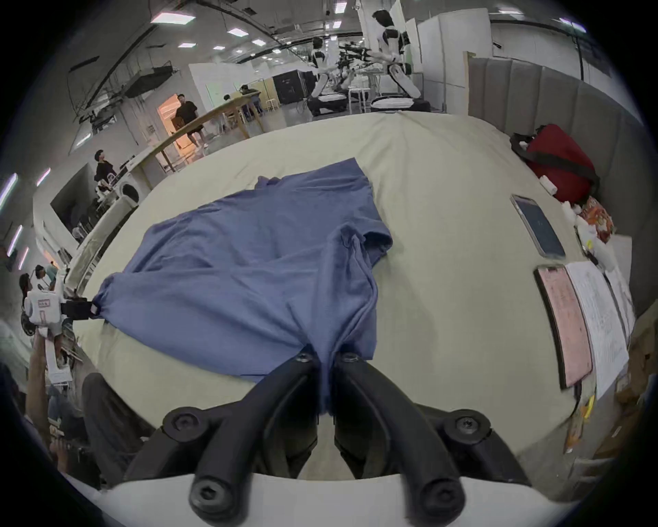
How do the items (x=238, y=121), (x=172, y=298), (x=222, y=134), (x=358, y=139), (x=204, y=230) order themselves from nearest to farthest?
(x=172, y=298) → (x=204, y=230) → (x=358, y=139) → (x=238, y=121) → (x=222, y=134)

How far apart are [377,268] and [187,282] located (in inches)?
9.80

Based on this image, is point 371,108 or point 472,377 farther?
point 371,108

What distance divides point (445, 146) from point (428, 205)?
29.2 cm

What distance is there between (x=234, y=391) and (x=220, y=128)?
7478 millimetres

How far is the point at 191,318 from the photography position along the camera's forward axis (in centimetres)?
19.1

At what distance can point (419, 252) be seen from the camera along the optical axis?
21.5cm

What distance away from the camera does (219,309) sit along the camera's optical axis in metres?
0.189

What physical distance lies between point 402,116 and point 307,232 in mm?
789

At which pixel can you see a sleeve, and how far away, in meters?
(373, 242), 0.217 meters

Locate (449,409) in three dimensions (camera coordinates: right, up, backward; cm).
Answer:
(10.5, -12.6, -11.6)

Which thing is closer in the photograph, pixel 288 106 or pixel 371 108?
pixel 371 108

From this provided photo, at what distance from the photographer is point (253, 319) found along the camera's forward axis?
7.03 inches

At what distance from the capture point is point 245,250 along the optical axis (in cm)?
24.3

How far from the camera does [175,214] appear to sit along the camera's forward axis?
45.2 centimetres

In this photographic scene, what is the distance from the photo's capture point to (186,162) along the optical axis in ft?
12.848

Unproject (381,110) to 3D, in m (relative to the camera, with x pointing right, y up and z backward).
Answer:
(0.586, 1.709, -1.687)

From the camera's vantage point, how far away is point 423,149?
1.268 ft

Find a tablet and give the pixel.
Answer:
(537, 227)
